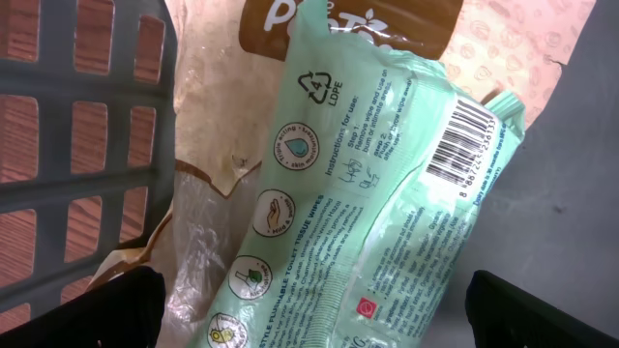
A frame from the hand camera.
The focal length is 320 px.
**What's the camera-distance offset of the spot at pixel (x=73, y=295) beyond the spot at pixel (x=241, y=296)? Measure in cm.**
3.5 cm

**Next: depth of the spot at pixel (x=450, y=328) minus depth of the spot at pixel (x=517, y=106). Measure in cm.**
3.5 cm

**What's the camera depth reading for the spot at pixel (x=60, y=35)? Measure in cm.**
9.2 cm

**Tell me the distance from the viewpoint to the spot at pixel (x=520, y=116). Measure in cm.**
10.1 cm

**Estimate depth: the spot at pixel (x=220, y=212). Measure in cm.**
9.8 cm

